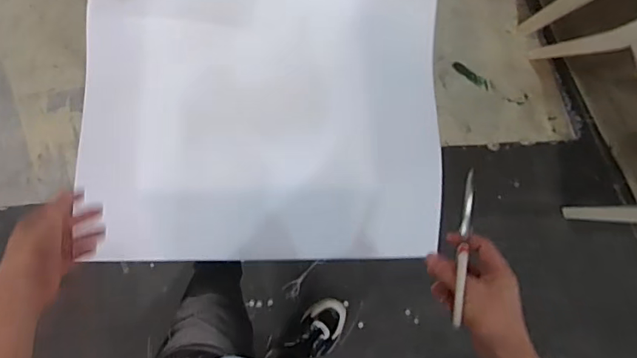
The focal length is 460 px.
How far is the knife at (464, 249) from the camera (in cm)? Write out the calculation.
Opposite edges: (470, 169), (456, 328)
Real size across the line of sight: about 20.0 cm
Size in pixels = sqrt((470 - 456)^2 + (328 - 169)^2) = 160 px
Distance from the camera = focal length * real size / size in pixels = 460 * 20.0 / 160 = 57.5 cm
